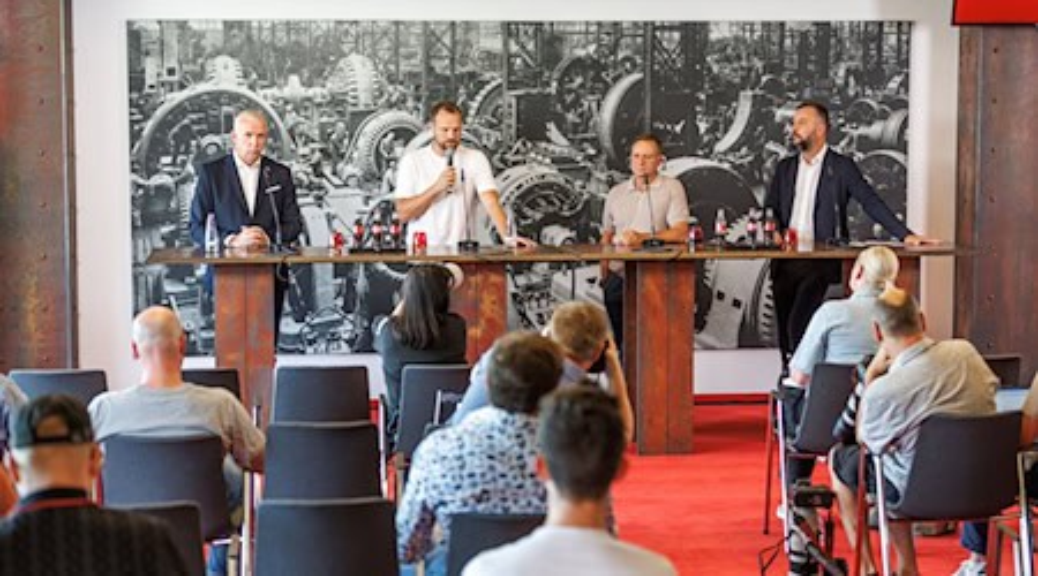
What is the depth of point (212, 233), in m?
10.10
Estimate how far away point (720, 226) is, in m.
11.04
